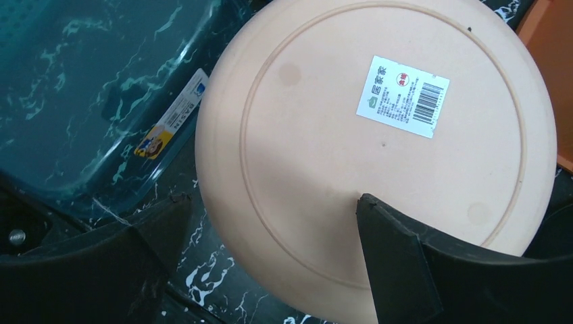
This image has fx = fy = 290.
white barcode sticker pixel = (403, 96)
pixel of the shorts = can't see any shorts
